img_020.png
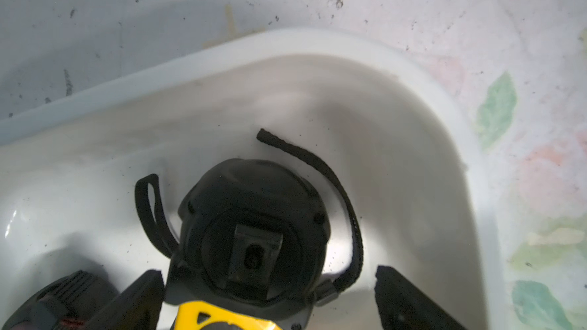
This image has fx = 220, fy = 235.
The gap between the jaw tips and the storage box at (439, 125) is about 0.08 m.
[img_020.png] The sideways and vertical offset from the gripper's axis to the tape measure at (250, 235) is 0.01 m left and 0.02 m up.
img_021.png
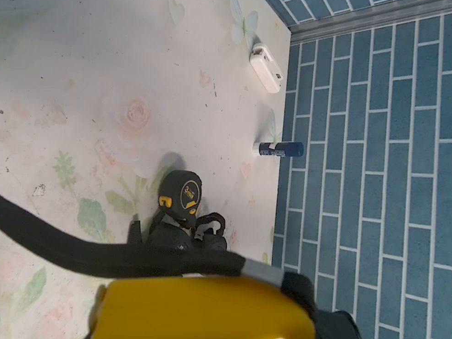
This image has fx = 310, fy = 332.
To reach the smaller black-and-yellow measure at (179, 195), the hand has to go left.
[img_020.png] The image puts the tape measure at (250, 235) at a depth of 0.08 m.
